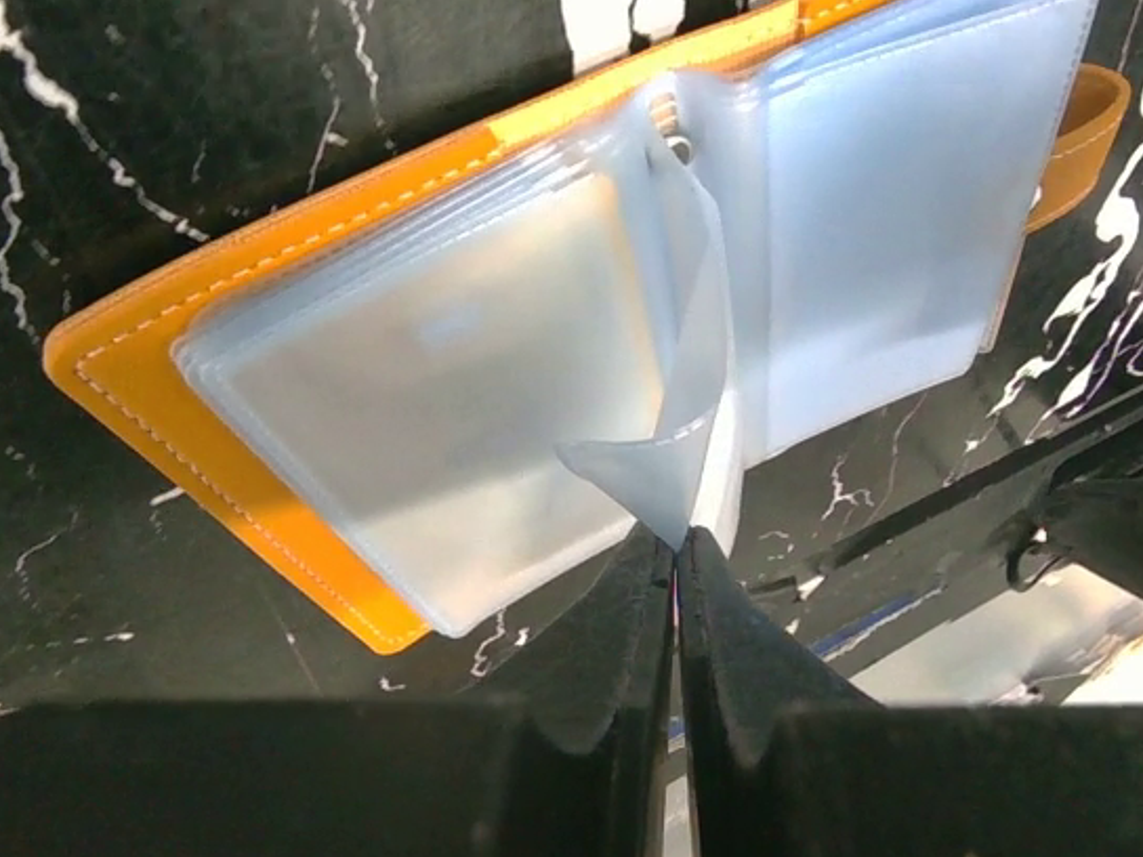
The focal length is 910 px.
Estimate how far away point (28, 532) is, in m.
0.121
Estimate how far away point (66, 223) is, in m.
0.096
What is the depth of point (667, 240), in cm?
13.7
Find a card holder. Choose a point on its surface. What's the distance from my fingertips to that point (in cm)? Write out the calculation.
Where the fingertips would meet: pixel (670, 537), depth: about 14.9 cm
Card holder: pixel (711, 274), depth: about 13.3 cm
Forward = object depth - fingertip depth = 13.3 - 14.9 = -1.6 cm
Right of the fingertips: about 0.6 cm
Down from the fingertips: about -4.0 cm
Distance = sqrt(forward^2 + right^2 + down^2) = sqrt((-1.6)^2 + 0.6^2 + (-4.0)^2) = 4.3 cm
